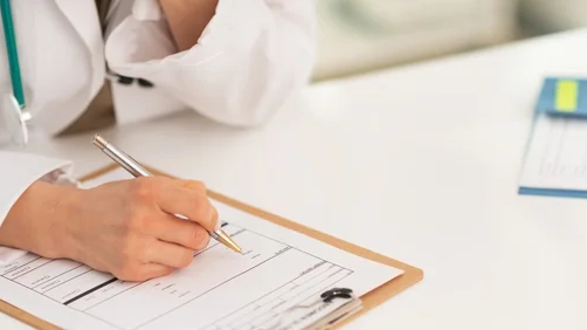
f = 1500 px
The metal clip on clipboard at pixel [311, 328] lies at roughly 100.0 cm from the camera.
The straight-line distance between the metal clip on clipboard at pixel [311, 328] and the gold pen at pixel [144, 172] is 20.7 cm.
